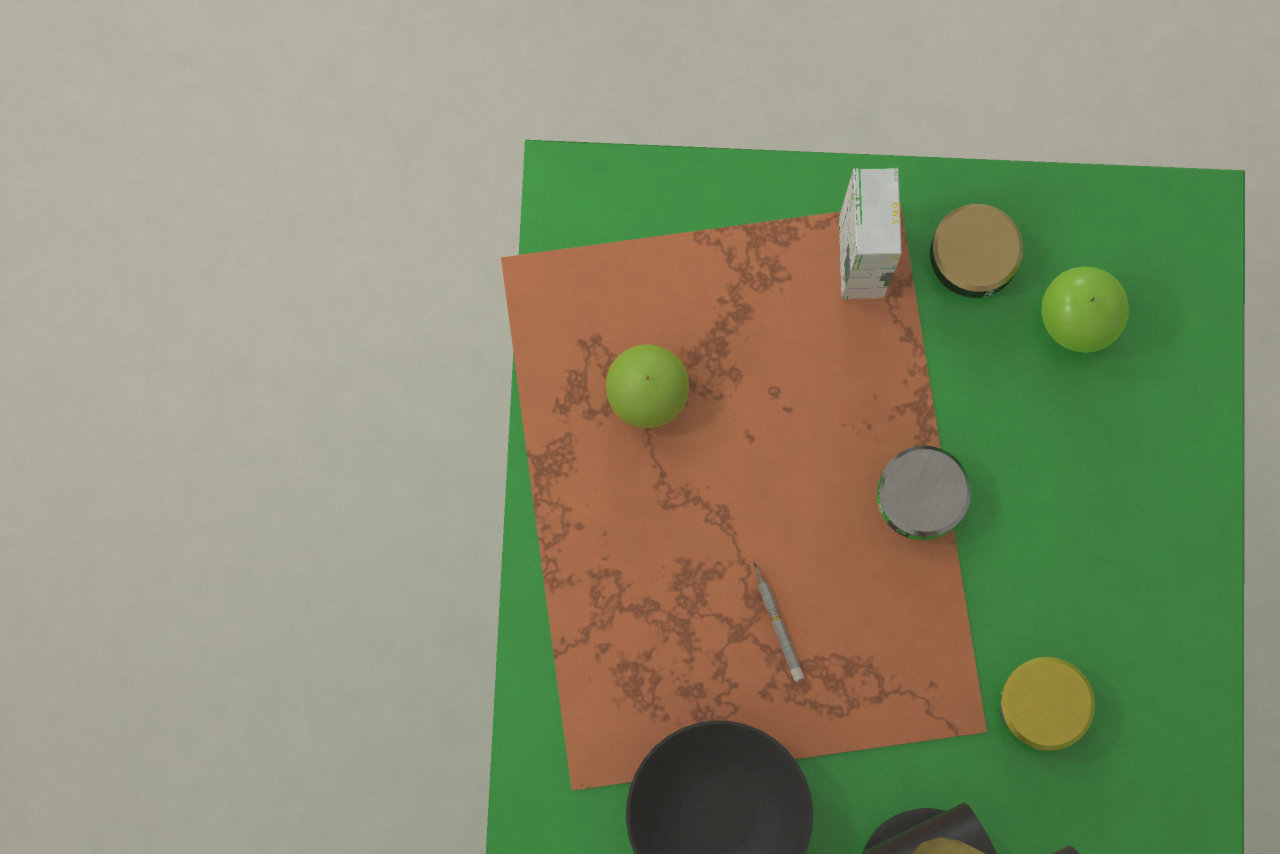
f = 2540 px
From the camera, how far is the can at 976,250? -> 2.38 m
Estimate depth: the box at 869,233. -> 2.24 m
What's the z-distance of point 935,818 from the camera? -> 2.21 m
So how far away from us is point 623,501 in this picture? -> 2.37 m
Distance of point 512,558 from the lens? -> 2.37 m
